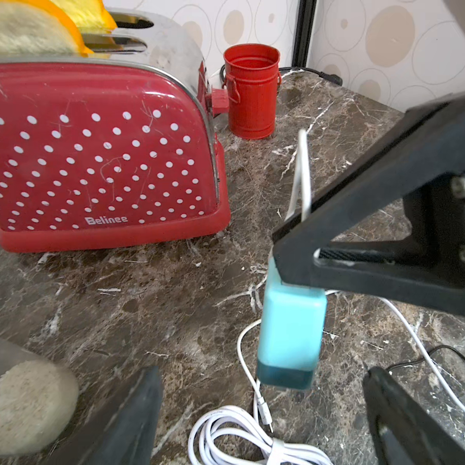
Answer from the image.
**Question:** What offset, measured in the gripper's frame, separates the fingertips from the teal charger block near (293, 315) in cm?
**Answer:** right by 1.3 centimetres, then up by 1.2 centimetres, then forward by 1.8 centimetres

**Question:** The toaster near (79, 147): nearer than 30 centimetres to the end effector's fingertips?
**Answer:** yes

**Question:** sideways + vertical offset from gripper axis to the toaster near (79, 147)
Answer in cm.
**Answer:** left by 15.9 centimetres, then up by 4.7 centimetres

